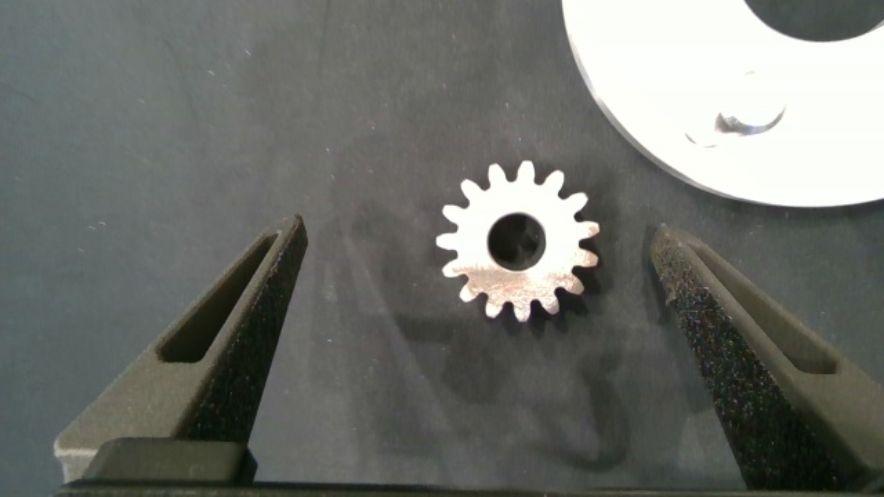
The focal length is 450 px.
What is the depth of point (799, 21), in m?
0.13
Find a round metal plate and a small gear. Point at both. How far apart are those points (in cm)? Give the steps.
Round metal plate: pixel (688, 66), depth ≈ 12.7 cm
Small gear: pixel (526, 199), depth ≈ 13.0 cm
Difference across the image ≈ 5.9 cm
Depth difference = 13.0 − 12.7 = 0.3 cm
Total distance = √(difference across the image² + depth difference²) = √(5.9² + 0.3²) = 5.9 cm
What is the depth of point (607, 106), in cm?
13.1
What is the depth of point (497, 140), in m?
0.14
